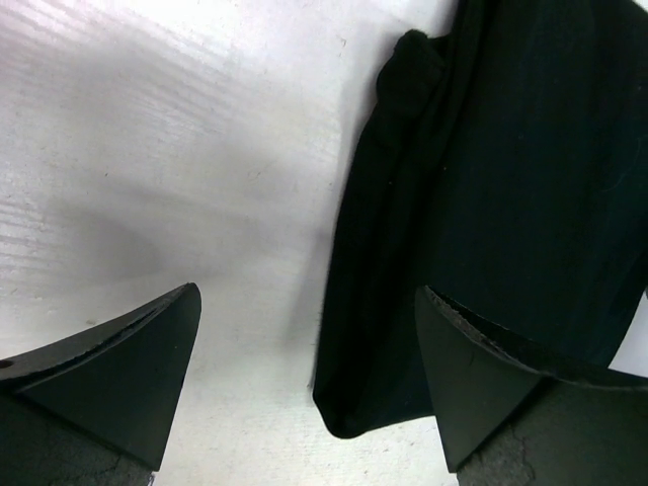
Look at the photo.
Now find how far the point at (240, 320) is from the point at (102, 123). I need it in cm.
9.8cm.
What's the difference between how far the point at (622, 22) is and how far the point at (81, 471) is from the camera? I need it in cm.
14.1cm.
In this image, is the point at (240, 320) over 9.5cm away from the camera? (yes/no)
Yes.
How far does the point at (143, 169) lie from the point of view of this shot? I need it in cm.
14.3cm.
